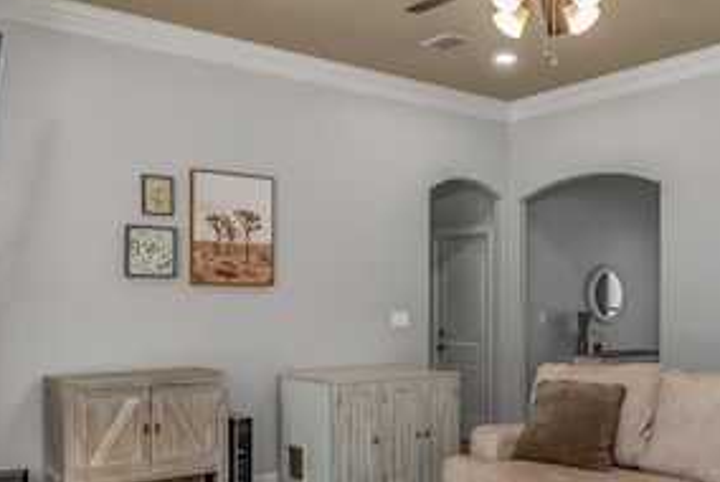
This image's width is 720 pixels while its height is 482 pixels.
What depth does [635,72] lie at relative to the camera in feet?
19.2

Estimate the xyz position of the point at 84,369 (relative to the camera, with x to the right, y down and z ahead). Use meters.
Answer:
(-1.62, 0.78, 4.75)

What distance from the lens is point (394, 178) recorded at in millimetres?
6248

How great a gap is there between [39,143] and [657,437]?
377 centimetres

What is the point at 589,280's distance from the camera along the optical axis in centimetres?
770

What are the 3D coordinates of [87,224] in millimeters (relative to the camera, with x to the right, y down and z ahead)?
(-1597, -73, 4846)

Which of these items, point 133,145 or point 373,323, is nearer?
point 133,145

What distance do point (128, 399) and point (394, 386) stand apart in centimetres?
170

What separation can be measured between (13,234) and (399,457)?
2713 millimetres

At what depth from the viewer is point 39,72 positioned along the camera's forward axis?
187 inches

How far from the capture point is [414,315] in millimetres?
6327

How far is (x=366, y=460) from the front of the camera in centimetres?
502

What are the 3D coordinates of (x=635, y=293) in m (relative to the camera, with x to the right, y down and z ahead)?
(2.84, 0.55, 7.91)

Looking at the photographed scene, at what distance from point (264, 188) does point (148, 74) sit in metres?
1.01

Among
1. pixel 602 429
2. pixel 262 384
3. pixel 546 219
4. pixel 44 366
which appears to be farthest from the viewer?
pixel 546 219

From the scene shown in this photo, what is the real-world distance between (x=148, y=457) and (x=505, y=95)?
13.4 feet

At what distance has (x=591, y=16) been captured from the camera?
9.91 ft

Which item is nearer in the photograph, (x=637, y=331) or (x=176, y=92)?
(x=176, y=92)

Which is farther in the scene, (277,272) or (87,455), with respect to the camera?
(277,272)

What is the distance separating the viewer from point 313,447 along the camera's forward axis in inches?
201

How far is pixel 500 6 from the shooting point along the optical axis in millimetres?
3011

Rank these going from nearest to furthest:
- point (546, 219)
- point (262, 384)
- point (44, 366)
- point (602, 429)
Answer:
1. point (602, 429)
2. point (44, 366)
3. point (262, 384)
4. point (546, 219)

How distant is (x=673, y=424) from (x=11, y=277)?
3.67 meters
